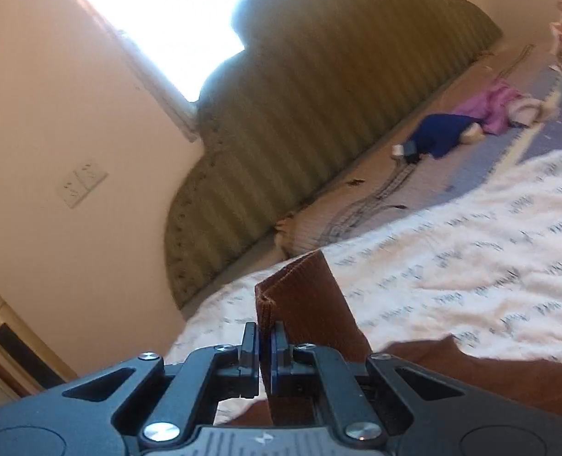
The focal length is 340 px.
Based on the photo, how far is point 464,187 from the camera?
0.66m

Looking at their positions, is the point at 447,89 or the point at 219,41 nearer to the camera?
the point at 219,41

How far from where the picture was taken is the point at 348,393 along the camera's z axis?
0.222 ft

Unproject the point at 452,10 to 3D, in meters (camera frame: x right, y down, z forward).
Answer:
(0.881, -1.120, 1.326)

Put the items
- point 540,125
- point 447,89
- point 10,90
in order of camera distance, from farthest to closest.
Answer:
point 447,89 > point 10,90 > point 540,125

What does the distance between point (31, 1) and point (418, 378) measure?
149.3cm

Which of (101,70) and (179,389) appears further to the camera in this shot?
(101,70)

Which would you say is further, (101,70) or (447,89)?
(447,89)

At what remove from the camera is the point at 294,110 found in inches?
43.88

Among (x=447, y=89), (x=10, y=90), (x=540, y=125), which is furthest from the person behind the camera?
(x=447, y=89)

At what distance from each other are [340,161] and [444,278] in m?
0.83

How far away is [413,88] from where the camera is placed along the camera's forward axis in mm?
1267

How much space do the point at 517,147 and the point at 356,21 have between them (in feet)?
2.79

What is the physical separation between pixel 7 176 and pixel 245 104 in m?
0.84

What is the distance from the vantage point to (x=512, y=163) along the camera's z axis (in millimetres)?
607

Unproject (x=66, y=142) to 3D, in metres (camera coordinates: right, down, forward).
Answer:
(-0.686, -0.291, 0.929)

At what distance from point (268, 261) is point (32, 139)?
2.919 ft

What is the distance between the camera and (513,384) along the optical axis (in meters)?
0.24

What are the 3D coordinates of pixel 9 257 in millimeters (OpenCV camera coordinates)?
(-912, 83, 888)

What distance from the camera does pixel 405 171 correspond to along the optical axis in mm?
897

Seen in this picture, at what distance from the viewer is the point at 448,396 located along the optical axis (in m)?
0.07

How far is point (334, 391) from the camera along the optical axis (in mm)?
69

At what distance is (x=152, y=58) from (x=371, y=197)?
841mm
